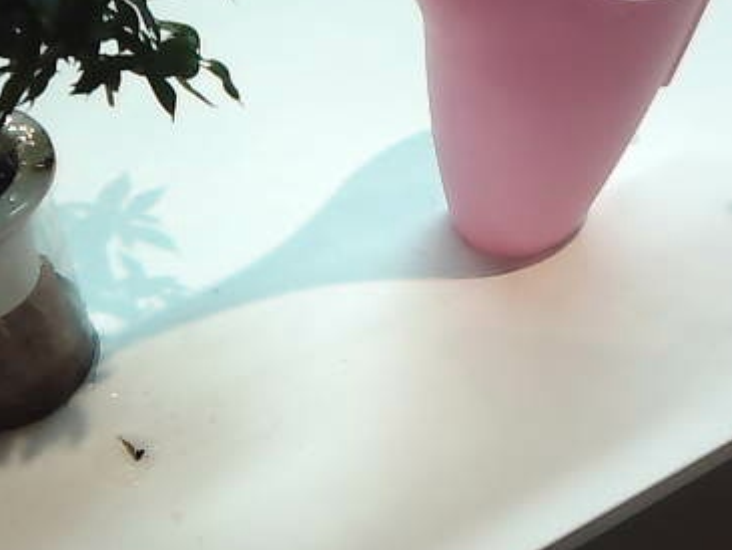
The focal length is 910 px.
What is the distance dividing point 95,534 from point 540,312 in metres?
0.274

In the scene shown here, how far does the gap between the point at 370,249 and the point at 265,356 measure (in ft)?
0.342

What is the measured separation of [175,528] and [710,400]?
286 millimetres

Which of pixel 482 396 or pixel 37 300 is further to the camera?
pixel 482 396

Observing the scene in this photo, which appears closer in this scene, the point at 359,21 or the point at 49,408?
the point at 49,408

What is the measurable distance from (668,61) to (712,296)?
0.156m

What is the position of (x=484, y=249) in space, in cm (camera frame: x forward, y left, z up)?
(56.7, -7.3, 1.5)

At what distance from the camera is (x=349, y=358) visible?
507 millimetres

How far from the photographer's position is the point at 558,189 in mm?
510

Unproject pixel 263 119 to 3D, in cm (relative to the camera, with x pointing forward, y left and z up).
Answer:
(65.5, 7.4, 11.3)

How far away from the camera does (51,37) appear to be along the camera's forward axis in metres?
0.351

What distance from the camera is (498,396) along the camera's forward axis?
0.493 m

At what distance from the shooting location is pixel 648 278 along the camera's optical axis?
55.7 centimetres

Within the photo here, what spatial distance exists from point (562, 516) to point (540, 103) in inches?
7.86

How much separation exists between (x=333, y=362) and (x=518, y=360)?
102 mm

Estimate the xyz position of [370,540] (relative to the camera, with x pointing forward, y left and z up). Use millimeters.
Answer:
(433, -2, -126)

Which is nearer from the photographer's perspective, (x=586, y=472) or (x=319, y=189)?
(x=586, y=472)

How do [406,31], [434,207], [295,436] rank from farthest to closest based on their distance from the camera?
1. [406,31]
2. [434,207]
3. [295,436]

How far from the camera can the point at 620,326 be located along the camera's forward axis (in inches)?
20.86

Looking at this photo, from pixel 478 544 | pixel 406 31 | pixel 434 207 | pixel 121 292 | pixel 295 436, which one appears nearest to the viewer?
pixel 478 544

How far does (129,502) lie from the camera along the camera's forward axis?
44.0cm

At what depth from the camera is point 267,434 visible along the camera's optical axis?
1.544 feet

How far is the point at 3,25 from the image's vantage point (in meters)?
0.341
